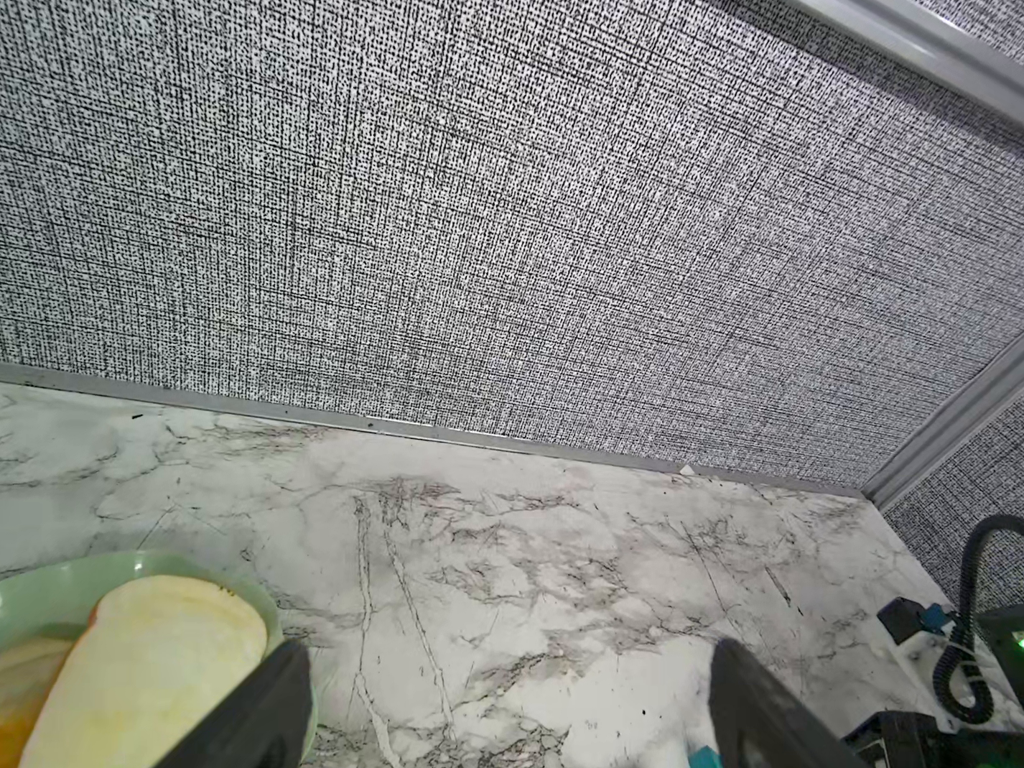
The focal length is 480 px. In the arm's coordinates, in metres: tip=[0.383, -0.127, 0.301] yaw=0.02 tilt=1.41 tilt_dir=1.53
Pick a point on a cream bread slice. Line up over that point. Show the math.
Cream bread slice: at (153, 682)
Going straight down, the gripper lands: below the image
Gap right in the image ≈ -0.114 m
Gap up in the image ≈ 0.066 m
Image right, in the arm's axes = (cos(yaw), sin(yaw)) = (cos(0.02), sin(0.02)) = (1.000, 0.020)
Image up, in the arm's axes = (-sin(yaw), cos(yaw)) = (-0.020, 1.000)
Move = gap right · image right + gap up · image up = -0.114 · (1.000, 0.020) + 0.066 · (-0.020, 1.000) = (-0.115, 0.064) m
Goal = tip + move = (0.383, -0.127) + (-0.115, 0.064) = (0.268, -0.063) m
Length of the move = √((-0.115)² + 0.064²) = 0.132 m
Lined up before moving (within 0.02 m)? 0.132 ≥ 0.02, so no
